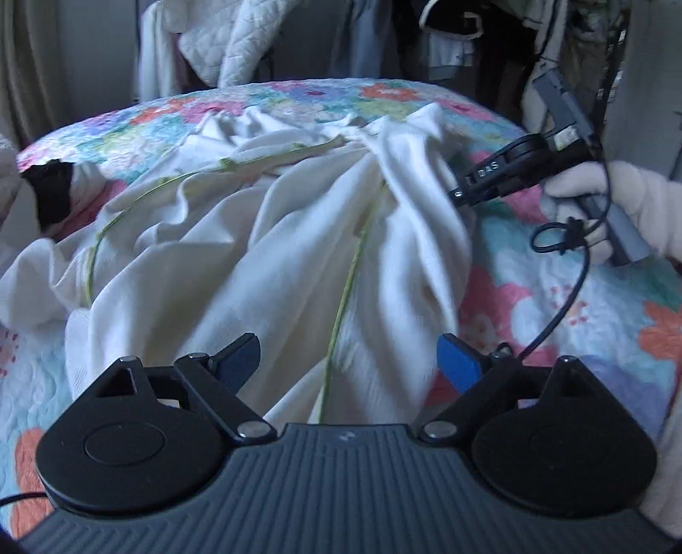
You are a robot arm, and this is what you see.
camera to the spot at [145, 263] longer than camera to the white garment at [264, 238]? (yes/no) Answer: No.
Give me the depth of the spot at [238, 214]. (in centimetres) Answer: 29.4 cm.
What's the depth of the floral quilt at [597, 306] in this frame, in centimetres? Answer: 25.3 cm.
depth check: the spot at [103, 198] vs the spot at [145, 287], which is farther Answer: The spot at [103, 198].
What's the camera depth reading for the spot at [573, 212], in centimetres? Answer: 22.8 cm.
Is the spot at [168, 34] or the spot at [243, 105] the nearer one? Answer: The spot at [243, 105].
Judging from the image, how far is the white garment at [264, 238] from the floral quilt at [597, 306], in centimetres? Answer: 33.5 cm.
